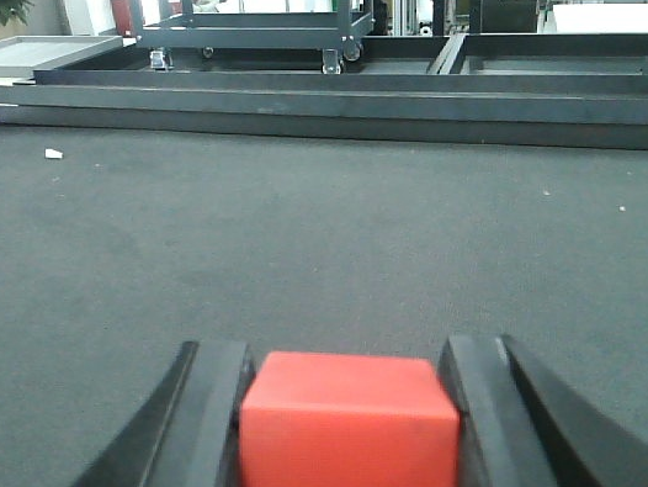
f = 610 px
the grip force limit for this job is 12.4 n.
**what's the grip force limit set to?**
the grip force limit is 12.4 n.

**For this image, is pixel [407, 213] less than 130 centimetres away from the camera?**
yes

**Please tell me the depth of pixel [154, 323] as seen from the camera. I need it in centimeters.**
It's roughly 61.4 centimetres from the lens.

**Give me the depth of the red magnetic block at [350, 443]. I need it in centimeters.**
It's roughly 9.0 centimetres from the lens.

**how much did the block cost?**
can't tell from a photo

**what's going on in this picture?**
a gripper's two dark fingers are around a bright red block above a dark grey surface, with a black metal frame in the background.

